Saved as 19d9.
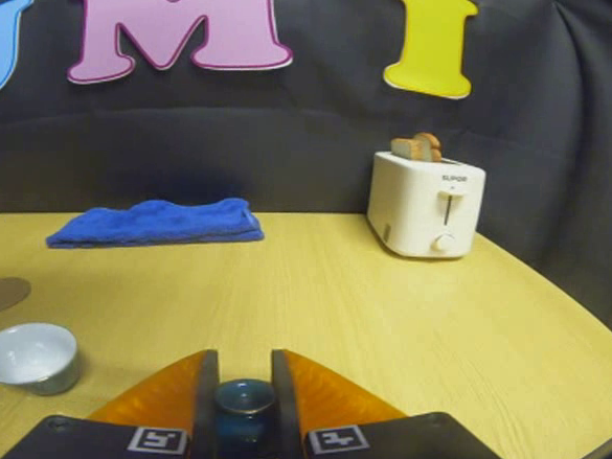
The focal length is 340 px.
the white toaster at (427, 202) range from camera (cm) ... 42.1
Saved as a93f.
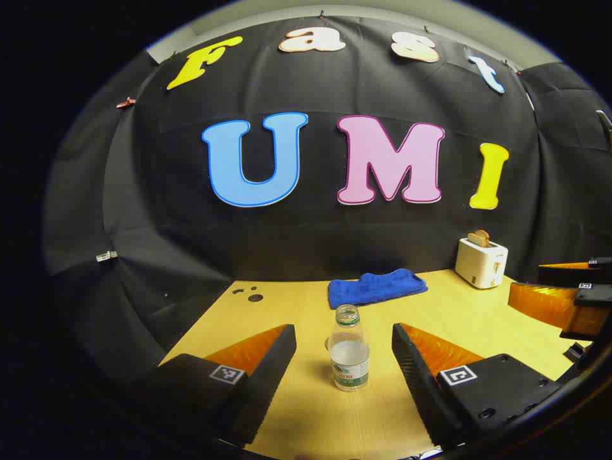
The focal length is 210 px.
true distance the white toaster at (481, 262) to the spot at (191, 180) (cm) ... 98.6
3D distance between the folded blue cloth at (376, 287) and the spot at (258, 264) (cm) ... 40.2
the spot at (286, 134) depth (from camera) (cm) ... 53.3
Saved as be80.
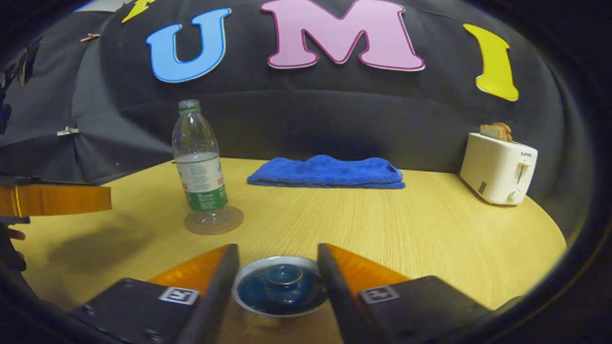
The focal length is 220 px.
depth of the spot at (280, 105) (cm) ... 51.1
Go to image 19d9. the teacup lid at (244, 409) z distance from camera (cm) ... 9.9
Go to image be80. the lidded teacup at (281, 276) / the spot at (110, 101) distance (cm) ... 97.3
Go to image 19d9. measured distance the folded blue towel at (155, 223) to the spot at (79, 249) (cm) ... 13.7
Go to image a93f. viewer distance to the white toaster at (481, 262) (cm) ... 45.8
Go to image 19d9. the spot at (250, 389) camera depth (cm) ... 11.1
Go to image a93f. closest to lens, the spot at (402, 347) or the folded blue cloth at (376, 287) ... spot at (402, 347)
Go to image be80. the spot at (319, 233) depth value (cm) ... 29.5
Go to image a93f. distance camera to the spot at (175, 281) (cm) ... 65.1
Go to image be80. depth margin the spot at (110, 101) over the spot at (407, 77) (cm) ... 13.0
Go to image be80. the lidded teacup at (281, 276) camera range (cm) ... 13.7
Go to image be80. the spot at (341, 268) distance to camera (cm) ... 11.1
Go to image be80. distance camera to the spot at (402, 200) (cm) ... 38.8
